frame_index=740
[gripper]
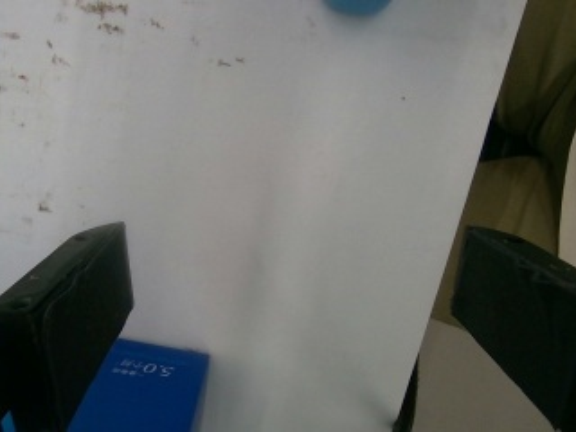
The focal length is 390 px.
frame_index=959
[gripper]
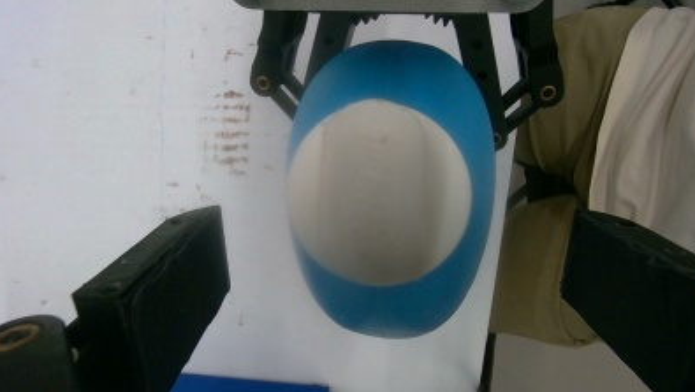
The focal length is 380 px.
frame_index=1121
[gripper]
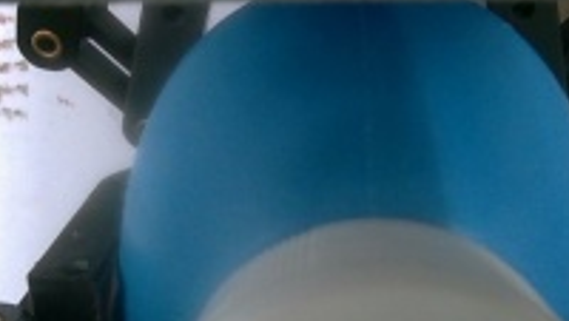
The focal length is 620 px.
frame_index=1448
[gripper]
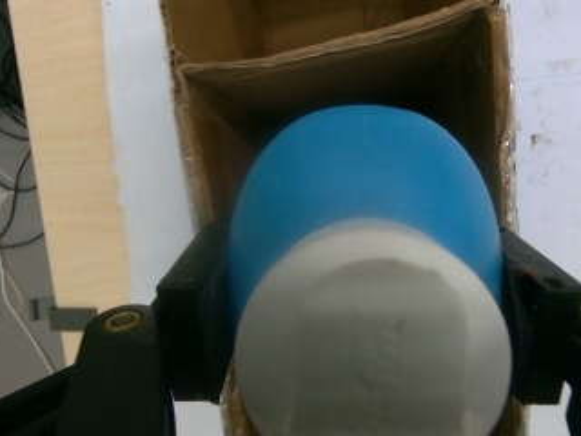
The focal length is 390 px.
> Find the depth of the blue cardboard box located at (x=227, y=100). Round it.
16 cm.
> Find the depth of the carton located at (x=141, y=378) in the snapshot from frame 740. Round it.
22 cm.
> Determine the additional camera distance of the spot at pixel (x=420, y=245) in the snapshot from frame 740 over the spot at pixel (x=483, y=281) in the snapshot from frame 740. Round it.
17 cm.
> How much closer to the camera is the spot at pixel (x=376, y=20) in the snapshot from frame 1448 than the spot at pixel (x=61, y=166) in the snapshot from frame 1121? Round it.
4 cm.
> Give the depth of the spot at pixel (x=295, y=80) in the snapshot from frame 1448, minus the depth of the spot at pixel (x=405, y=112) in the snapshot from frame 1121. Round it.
6 cm.
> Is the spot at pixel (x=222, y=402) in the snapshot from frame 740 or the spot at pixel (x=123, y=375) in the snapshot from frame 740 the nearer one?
The spot at pixel (x=123, y=375) in the snapshot from frame 740.
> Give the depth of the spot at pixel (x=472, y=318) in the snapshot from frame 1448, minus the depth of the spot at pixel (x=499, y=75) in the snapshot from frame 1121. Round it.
-2 cm.
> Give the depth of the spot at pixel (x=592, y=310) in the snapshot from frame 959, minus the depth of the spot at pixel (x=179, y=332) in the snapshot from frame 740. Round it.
-17 cm.
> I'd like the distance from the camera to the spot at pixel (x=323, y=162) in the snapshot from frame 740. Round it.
24 cm.
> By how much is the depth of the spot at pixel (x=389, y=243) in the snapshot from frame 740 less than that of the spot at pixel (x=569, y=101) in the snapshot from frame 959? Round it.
13 cm.
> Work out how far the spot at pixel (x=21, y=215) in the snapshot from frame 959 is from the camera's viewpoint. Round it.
35 cm.
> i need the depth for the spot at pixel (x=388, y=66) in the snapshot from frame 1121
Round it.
8 cm.
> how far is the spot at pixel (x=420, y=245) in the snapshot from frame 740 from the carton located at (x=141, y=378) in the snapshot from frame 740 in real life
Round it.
19 cm.
